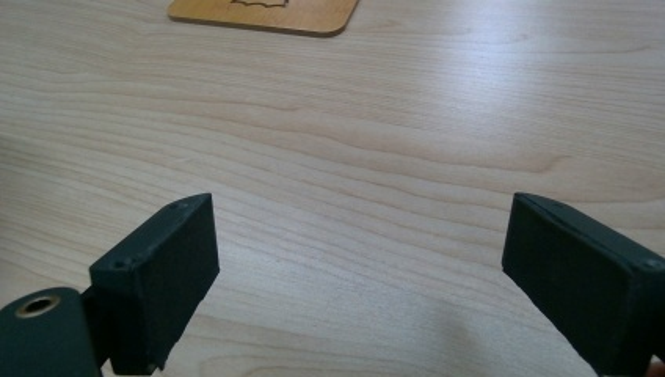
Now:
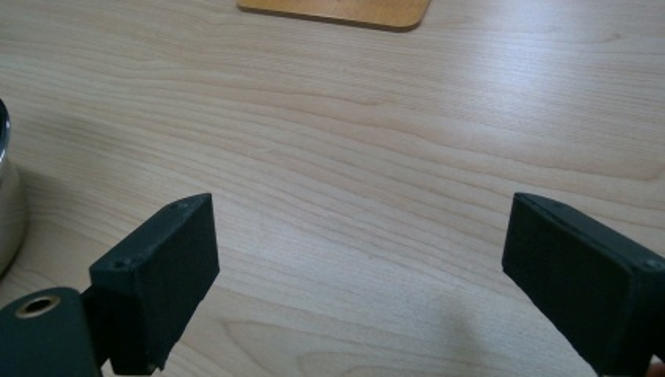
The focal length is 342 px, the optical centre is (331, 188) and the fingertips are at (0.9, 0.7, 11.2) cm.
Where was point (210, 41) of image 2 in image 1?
[139, 52]
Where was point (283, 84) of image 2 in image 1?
[207, 93]
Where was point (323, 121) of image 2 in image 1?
[243, 129]
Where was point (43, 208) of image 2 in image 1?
out of view
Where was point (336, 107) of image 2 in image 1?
[257, 114]
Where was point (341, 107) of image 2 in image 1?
[261, 114]
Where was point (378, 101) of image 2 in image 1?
[299, 106]
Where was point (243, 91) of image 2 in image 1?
[168, 102]
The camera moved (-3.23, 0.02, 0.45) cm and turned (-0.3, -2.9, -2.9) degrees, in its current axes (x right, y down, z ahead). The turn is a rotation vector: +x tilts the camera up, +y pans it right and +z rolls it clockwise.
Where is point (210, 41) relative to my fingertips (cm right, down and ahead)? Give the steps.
In image 1: (139, 52)
Lens distortion: small
Without the rotation = (139, 52) rotated by (0.3, 2.9, 2.9) degrees = (168, 45)
Parallax in x = 168 - 210 = -42 px
Pixels from centre = 168 - 331 = -163 px
Depth = (focal length · move right - pixels from centre · move ahead) / parallax = (342 · (-3.23) - (-163) · 0.45) / (-42) = (-1104.66 - (-73.35)) / (-42) = -1031.31 / (-42) = 24.6 cm
Right of the camera = (x - centre x) · depth / focal length = (210 - 331) · 24.6 / 342 = -8.7 cm
Down from the camera = (y - centre y) · depth / focal length = (41 - 188) · 24.6 / 342 = -10.6 cm
From the fingertips = (right, down, depth) - fingertips = (-8.7, -10.6, 24.6) - (0.9, 0.7, 11.2) = (-9.6, -11.3, 13.4) cm
Between the fingers? no
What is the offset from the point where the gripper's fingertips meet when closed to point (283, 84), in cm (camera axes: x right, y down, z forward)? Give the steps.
In image 1: (207, 93)
Lens distortion: small
Without the rotation = (207, 93) rotated by (0.3, 2.9, 2.9) degrees = (231, 87)
Parallax in x = 231 - 283 = -52 px
Pixels from centre = 231 - 331 = -100 px
Depth = (focal length · move right - pixels from centre · move ahead) / parallax = (342 · (-3.23) - (-100) · 0.45) / (-52) = (-1104.66 - (-45)) / (-52) = -1059.66 / (-52) = 20.4 cm
Right of the camera = (x - centre x) · depth / focal length = (283 - 331) · 20.4 / 342 = -2.9 cm
Down from the camera = (y - centre y) · depth / focal length = (84 - 188) · 20.4 / 342 = -6.2 cm
From the fingertips = (right, down, depth) - fingertips = (-2.9, -6.2, 20.4) - (0.9, 0.7, 11.2) = (-3.8, -6.9, 9.2) cm
Between the fingers? no
